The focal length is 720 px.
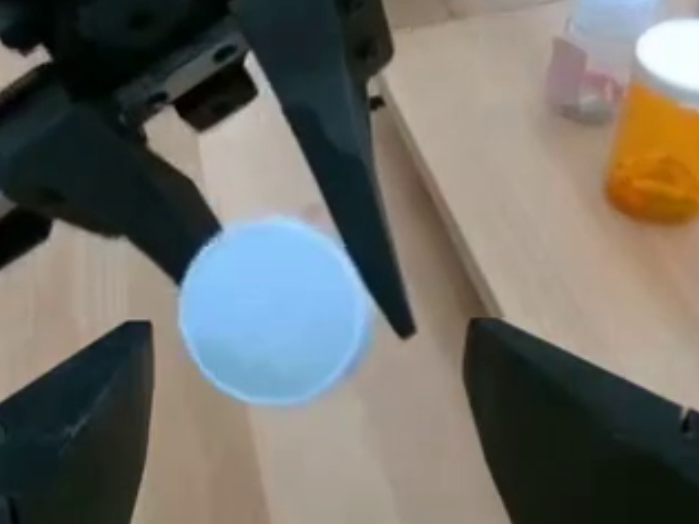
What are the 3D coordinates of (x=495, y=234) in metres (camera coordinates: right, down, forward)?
(0.057, -0.012, 0.301)

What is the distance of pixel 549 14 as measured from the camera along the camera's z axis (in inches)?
15.79

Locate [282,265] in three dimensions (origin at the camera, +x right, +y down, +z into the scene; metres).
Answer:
(-0.010, 0.000, 0.101)

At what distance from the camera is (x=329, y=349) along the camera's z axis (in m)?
0.103

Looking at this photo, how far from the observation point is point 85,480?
72 mm

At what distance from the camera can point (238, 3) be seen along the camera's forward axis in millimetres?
146

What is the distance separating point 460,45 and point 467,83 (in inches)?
1.31

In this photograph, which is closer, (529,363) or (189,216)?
(529,363)

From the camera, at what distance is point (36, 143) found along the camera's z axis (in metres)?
0.147

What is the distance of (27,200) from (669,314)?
223 millimetres

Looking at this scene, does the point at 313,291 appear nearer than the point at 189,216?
Yes

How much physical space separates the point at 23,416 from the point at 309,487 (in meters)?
0.224

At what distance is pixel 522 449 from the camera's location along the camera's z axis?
9.4cm

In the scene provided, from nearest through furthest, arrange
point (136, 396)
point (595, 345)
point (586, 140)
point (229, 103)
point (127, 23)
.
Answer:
1. point (136, 396)
2. point (127, 23)
3. point (229, 103)
4. point (595, 345)
5. point (586, 140)

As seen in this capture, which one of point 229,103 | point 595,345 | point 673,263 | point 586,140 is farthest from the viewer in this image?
point 586,140

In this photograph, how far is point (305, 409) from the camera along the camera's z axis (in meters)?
0.301

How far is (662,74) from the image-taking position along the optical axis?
257 millimetres

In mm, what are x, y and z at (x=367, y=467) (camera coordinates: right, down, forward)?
(6, 79, 285)

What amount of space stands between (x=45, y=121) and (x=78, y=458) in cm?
10.1

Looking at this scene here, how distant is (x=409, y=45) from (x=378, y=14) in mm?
234

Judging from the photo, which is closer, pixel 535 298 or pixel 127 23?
pixel 127 23

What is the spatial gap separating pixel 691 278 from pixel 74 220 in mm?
225

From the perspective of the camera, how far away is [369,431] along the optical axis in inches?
11.60
